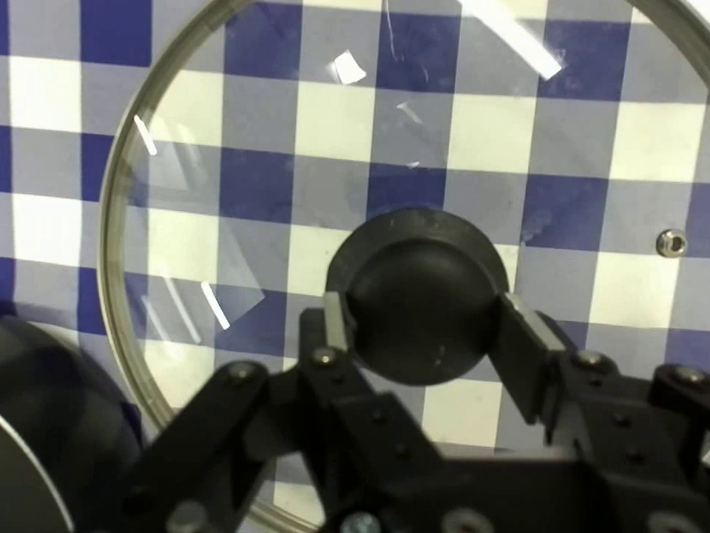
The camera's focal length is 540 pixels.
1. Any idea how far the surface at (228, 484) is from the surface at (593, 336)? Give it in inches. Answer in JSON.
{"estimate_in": 10.7}
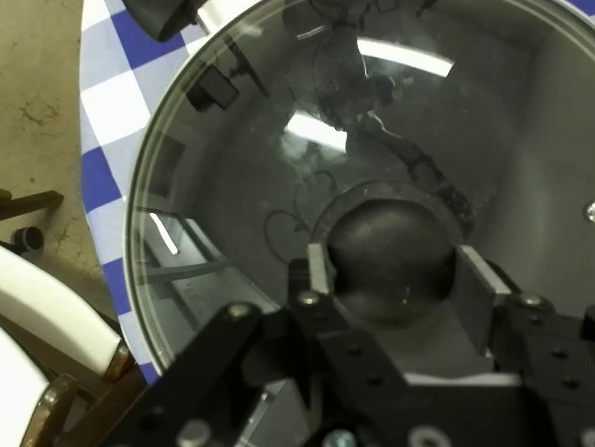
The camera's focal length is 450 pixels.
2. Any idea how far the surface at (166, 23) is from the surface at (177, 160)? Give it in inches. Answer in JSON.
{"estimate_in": 5.7}
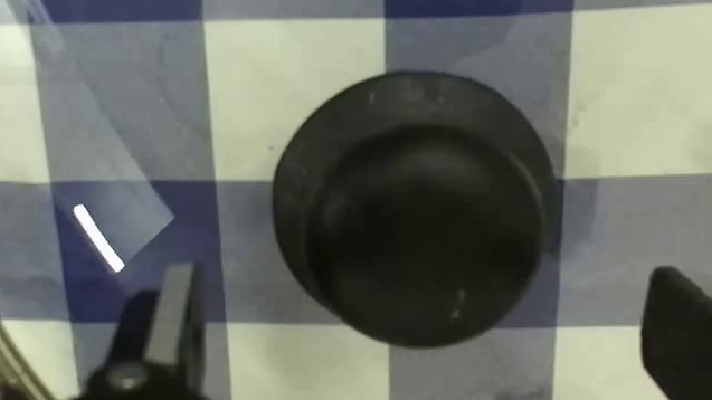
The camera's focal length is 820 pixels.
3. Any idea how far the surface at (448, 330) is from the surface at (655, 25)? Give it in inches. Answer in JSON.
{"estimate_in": 3.5}
